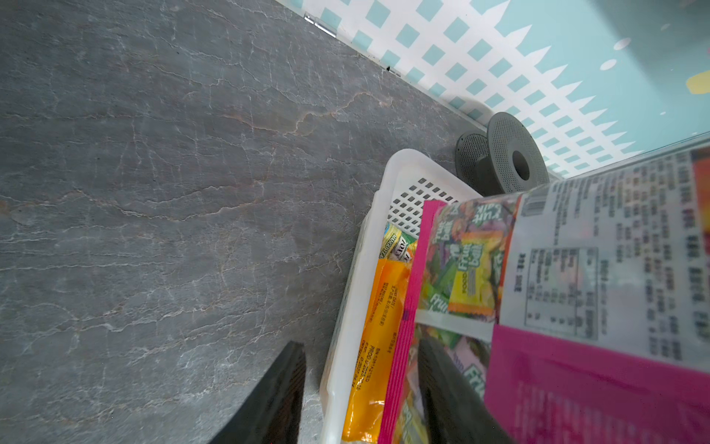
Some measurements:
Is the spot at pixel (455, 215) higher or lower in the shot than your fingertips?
higher
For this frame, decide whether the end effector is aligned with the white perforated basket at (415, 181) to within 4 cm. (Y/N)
N
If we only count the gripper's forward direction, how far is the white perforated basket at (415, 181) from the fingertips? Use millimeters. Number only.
183
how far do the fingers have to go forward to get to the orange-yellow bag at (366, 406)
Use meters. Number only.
0.065
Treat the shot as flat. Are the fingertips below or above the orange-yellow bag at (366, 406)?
above
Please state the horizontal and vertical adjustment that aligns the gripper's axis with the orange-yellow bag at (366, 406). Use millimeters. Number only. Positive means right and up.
[7, -157]
